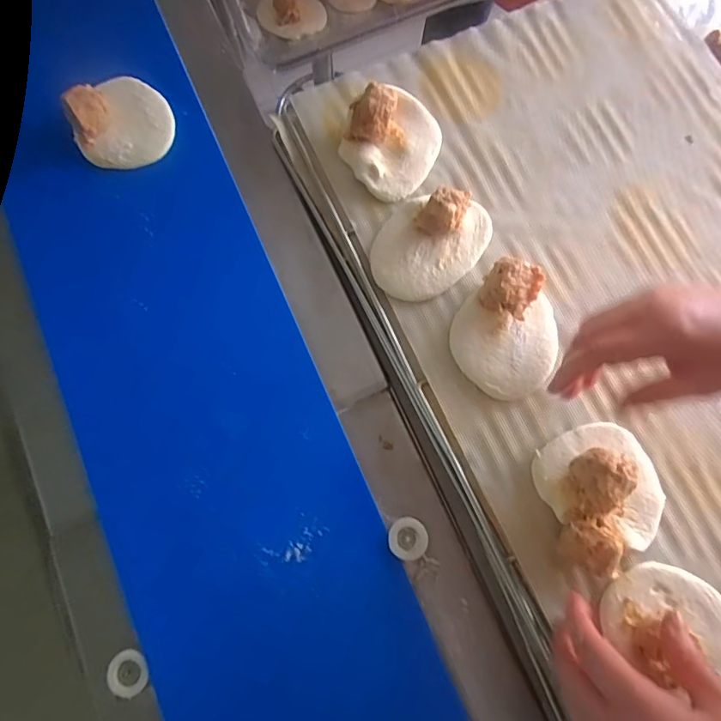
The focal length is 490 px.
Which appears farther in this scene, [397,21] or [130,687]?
[397,21]

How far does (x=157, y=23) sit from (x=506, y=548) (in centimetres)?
57.5

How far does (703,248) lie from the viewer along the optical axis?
16.86 inches

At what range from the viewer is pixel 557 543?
0.36 m

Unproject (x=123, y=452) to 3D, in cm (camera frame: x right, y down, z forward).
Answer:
(-20.6, 8.0, 42.6)

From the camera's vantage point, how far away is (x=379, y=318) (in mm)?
420

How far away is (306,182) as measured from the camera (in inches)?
17.74

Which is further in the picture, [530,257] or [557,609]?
[530,257]

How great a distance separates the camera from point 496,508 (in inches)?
14.87

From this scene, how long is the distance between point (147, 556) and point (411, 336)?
0.28 metres

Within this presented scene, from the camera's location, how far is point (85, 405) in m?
0.41

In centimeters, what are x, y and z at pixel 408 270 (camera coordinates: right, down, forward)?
(4.1, -7.5, 41.2)

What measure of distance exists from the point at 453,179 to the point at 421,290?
0.11m

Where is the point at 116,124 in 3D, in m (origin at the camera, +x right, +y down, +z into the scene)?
(-0.225, -0.217, 0.452)

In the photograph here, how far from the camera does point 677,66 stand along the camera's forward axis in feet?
1.55

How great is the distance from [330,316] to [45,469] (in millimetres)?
260

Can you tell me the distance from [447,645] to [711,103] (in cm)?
54.3

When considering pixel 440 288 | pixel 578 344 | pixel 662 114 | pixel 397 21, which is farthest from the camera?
pixel 397 21

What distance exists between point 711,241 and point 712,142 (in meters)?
0.10

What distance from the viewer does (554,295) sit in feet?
1.37

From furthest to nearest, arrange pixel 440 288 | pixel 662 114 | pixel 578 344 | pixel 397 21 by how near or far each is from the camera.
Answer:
pixel 397 21 > pixel 662 114 > pixel 440 288 > pixel 578 344

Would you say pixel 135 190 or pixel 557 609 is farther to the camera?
pixel 135 190

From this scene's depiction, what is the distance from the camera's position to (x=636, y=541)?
0.36 metres
